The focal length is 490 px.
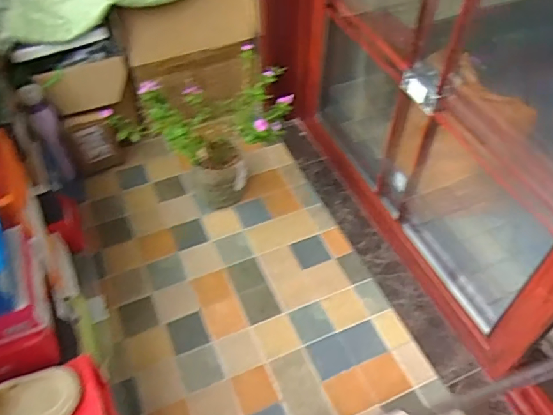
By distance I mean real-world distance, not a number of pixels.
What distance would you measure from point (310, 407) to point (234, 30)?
117.3cm

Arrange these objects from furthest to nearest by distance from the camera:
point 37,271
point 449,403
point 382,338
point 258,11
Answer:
1. point 258,11
2. point 382,338
3. point 449,403
4. point 37,271

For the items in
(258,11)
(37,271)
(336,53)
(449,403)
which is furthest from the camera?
(336,53)

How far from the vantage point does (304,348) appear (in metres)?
1.224

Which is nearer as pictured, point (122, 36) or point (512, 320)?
point (512, 320)

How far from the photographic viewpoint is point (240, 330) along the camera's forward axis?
4.097 ft

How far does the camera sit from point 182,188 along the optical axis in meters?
1.561

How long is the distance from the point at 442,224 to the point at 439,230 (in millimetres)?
25

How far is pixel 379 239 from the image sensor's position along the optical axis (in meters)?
1.439

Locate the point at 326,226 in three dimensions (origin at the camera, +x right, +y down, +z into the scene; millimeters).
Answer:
(151, 57, 1473)

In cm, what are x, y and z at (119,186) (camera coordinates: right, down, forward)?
(-53.5, -7.3, 166.7)

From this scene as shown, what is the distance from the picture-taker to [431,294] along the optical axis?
1.326 meters

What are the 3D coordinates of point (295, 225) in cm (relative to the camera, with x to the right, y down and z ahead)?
(5.9, 5.3, 147.5)

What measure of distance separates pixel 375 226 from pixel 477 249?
30.7 centimetres

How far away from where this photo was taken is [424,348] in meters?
1.229

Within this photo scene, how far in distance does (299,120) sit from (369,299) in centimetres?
76.1

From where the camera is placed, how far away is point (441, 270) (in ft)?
4.511

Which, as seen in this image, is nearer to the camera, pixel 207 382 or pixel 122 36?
pixel 207 382

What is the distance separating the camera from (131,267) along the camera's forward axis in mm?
1376

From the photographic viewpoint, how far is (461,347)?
48.35 inches

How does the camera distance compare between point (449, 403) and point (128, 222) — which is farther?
point (128, 222)

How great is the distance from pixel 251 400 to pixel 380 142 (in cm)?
102.4

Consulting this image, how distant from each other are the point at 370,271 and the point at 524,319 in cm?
45.3
